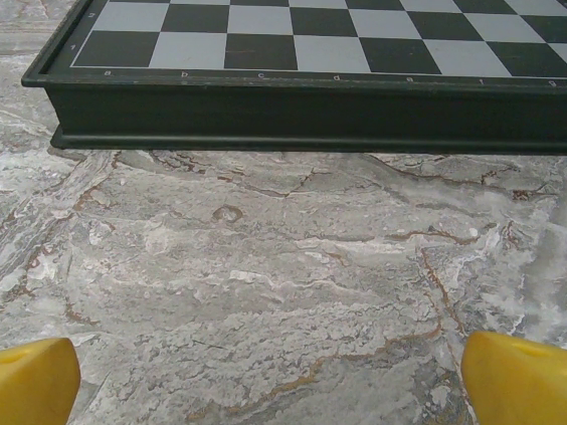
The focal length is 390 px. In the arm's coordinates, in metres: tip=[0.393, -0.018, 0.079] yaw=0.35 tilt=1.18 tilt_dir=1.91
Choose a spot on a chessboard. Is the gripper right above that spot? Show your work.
Chessboard: at (327, 25)
Spot straight below the gripper: (265, 422)
Gap right in the picture ≈ 0.040 m
Gap up in the picture ≈ 0.214 m
Picture right, in the arm's axes = (cos(yaw), sin(yaw)) = (cos(0.35), sin(0.35)) = (0.939, 0.343)
Picture up, in the arm's axes = (-sin(yaw), cos(yaw)) = (-0.343, 0.939)
Move = gap right × picture right + gap up × picture up = 0.040 × (0.939, 0.343) + 0.214 × (-0.343, 0.939) = (-0.036, 0.215) m
New position = tip + move = (0.393, -0.018) + (-0.036, 0.215) = (0.357, 0.197) m
Length of the move = √((-0.036)² + 0.215²) = 0.218 m
Lined up (within 0.02 m)? 0.218 ≥ 0.02, so no
